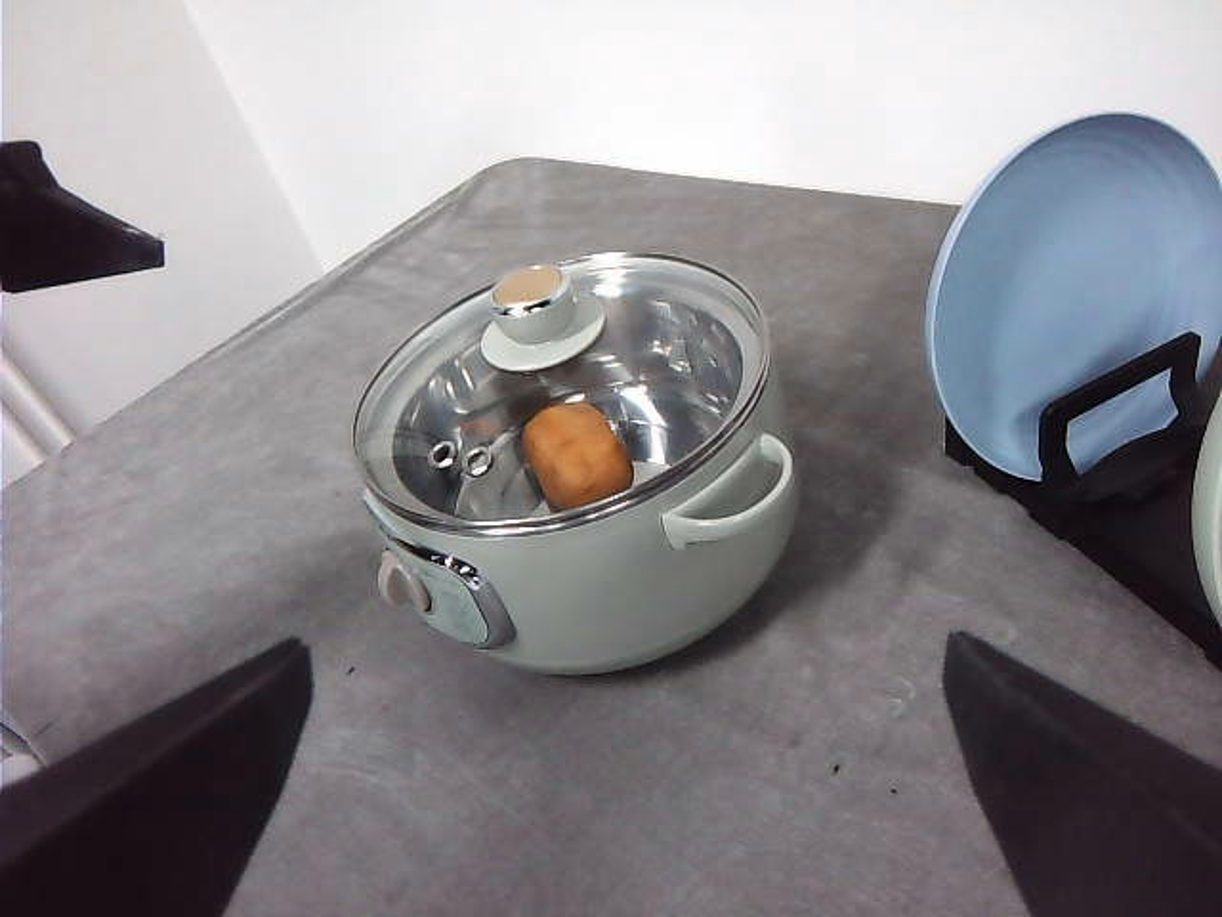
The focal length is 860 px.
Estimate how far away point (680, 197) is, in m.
0.92
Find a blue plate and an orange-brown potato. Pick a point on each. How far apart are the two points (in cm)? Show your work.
Blue plate: pixel (1079, 258), depth ≈ 48.9 cm
Orange-brown potato: pixel (579, 459), depth ≈ 49.3 cm
Gap across the image ≈ 30.4 cm
Depth gap = 49.3 − 48.9 = 0.4 cm
Straight-line distance = √(gap across the image² + depth gap²) = √(30.4² + 0.4²) = 30.4 cm
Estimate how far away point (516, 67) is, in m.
1.02
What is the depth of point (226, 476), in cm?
73.2
